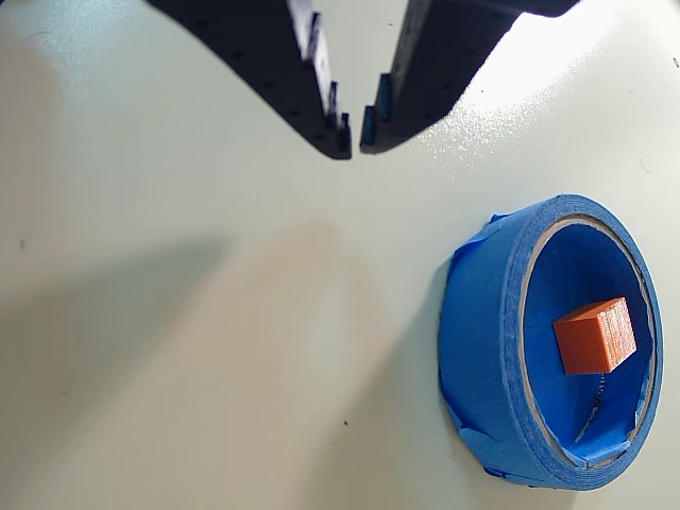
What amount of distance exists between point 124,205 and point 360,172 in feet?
0.148

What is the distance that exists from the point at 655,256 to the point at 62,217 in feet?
0.467

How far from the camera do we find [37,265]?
0.401 ft

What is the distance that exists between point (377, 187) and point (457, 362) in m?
0.035

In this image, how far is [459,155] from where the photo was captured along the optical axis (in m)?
0.176

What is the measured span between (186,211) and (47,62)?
0.029 meters

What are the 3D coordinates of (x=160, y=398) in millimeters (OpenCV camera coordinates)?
(-27, 24, 132)

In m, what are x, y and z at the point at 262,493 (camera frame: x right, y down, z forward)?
(-0.013, 0.040, 0.142)

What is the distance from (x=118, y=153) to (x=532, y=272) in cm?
8.8

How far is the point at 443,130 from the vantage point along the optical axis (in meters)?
0.175

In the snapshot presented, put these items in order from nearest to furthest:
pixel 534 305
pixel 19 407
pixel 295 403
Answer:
pixel 19 407
pixel 295 403
pixel 534 305

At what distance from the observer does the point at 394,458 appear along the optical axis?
6.32 inches

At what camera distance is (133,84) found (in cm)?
13.3

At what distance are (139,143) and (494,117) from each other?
7.9 centimetres

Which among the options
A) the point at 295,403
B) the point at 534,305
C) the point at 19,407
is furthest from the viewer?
the point at 534,305

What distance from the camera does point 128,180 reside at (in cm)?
13.1

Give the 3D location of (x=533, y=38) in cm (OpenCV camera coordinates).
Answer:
(4.0, -4.2, 19.3)

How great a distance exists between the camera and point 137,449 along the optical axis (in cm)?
13.0

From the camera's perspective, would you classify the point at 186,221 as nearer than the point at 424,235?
Yes

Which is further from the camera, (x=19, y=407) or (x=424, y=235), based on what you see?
(x=424, y=235)

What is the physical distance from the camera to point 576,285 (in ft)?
0.624

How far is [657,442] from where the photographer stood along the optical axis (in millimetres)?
212

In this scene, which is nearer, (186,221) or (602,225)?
(186,221)
